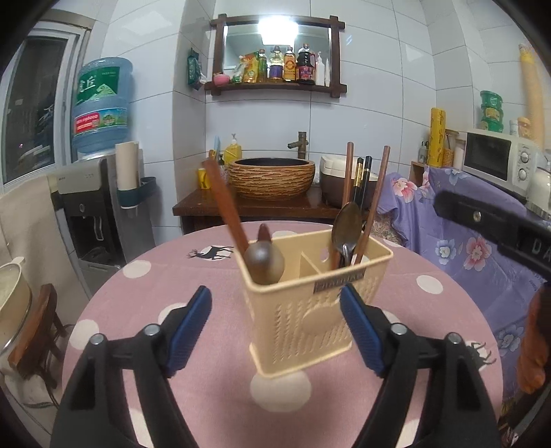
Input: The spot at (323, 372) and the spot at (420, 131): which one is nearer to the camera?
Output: The spot at (323, 372).
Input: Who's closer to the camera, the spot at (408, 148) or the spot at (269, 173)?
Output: The spot at (269, 173).
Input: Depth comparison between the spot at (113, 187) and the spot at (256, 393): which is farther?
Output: The spot at (113, 187).
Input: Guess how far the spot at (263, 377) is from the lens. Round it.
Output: 8 in.
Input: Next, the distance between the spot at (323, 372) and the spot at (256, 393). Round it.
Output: 3 in.
